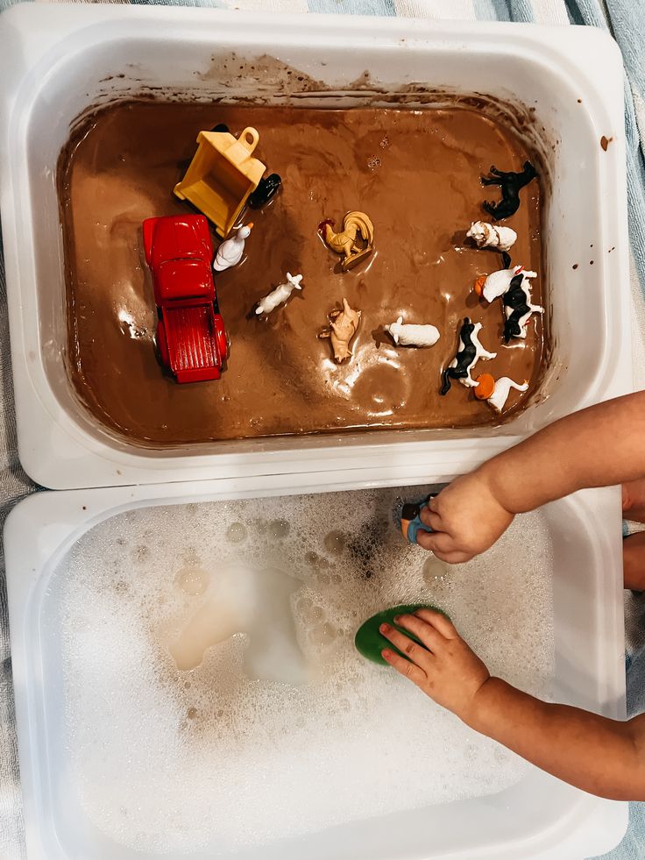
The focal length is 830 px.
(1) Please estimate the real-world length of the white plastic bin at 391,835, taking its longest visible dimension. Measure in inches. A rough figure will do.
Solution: about 17 in
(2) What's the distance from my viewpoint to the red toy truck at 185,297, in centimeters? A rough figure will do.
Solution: about 56 cm
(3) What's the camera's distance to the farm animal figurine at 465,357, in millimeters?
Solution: about 600 mm
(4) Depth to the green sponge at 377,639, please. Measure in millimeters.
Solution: about 622 mm
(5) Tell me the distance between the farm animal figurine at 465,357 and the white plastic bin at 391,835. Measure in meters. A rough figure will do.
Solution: about 0.35 m
